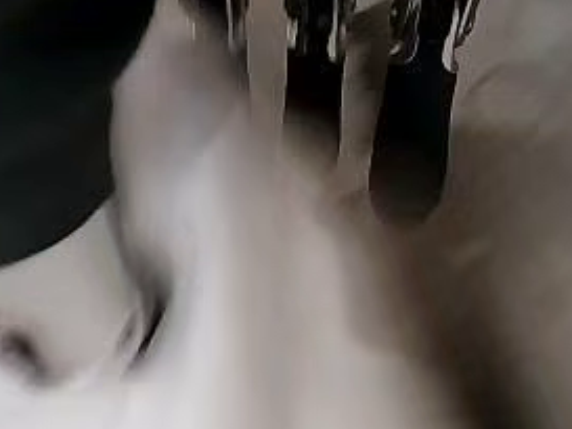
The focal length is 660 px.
How much farther than the spot at pixel (x=66, y=216) is the spot at pixel (x=428, y=74) from the camera in centimeters? Number only.
Answer:
2.3
How much farther than the spot at pixel (x=139, y=24) is the spot at pixel (x=388, y=187) from the camera in centimeters? Number only.
Answer:
6.9
How much farther than the spot at pixel (x=28, y=78) is the spot at pixel (x=66, y=281) from the camera in centimeters? Number only.
Answer:
5.6
Estimate depth: the spot at pixel (x=103, y=99). [centimeters] Number only.
Answer:
9.0
how far between the spot at pixel (x=139, y=24) and the spot at pixel (x=388, y=187)
[centimeters] Number only.
Answer:
8.1
